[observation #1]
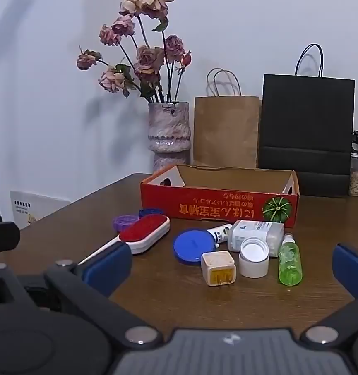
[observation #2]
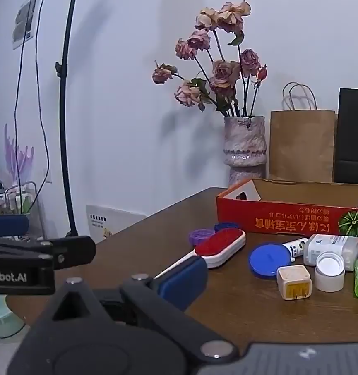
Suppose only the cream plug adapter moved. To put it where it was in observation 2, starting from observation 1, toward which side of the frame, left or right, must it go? right
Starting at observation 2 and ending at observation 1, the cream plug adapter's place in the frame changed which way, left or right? left
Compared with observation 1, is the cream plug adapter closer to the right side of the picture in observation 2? yes
